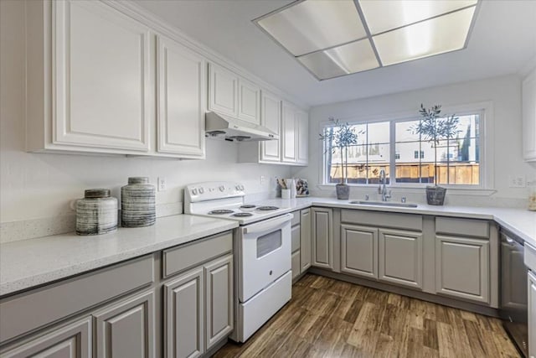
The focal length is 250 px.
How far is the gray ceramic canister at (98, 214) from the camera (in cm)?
143.1
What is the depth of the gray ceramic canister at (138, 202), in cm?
166.0
